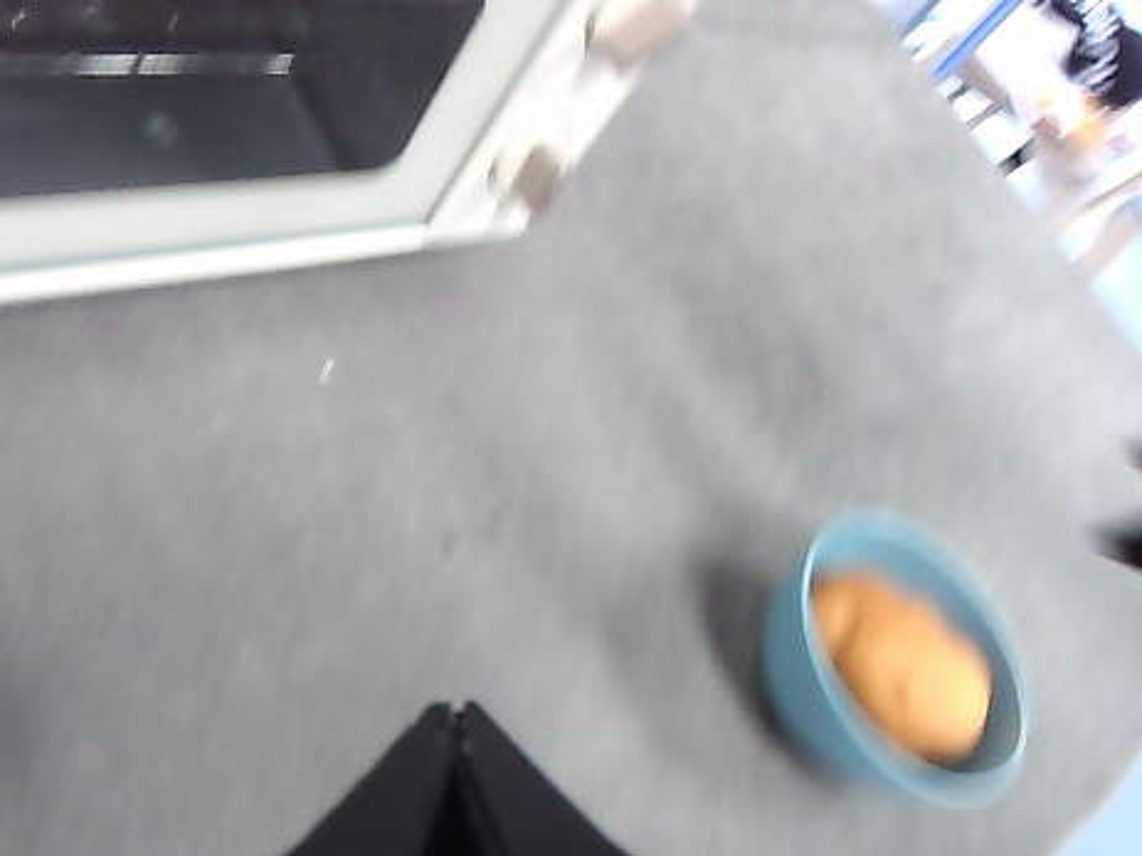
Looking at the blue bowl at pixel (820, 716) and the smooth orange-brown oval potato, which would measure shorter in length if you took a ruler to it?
The smooth orange-brown oval potato
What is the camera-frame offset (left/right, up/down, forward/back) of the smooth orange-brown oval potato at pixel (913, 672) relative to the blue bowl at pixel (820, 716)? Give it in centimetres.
Right by 4.3 cm / up by 1.6 cm / forward by 1.5 cm
